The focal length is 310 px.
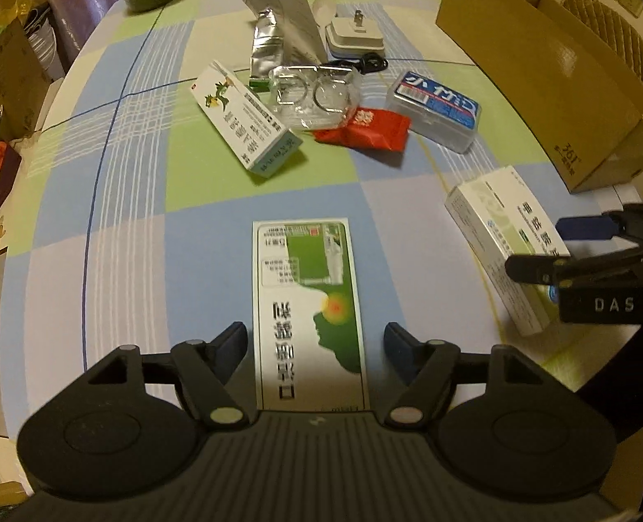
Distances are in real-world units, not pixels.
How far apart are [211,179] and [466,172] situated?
0.688ft

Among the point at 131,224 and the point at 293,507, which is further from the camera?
the point at 131,224

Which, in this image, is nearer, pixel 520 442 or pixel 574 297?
pixel 520 442

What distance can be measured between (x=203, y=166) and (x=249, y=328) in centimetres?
13.1

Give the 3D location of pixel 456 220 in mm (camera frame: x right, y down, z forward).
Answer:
(102, -30, 217)

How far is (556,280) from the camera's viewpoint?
126 millimetres

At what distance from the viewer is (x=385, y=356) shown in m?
0.180

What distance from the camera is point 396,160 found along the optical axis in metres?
0.234

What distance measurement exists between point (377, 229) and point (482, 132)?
170 mm

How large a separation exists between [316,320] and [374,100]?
22.0 centimetres

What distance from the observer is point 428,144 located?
0.803ft

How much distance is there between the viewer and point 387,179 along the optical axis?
0.744 ft

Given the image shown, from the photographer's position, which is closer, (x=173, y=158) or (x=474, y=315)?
(x=474, y=315)

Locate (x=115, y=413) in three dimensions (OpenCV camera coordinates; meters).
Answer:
(-0.046, 0.035, 0.052)

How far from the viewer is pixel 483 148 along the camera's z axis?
25.1 cm

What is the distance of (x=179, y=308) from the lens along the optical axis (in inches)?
7.15

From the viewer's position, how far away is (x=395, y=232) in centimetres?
21.1

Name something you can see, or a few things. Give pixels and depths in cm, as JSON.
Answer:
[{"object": "red packet", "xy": [364, 130], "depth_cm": 21.7}, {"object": "cardboard container", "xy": [549, 86], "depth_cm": 21.6}, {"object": "blue label", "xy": [436, 109], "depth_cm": 22.0}]
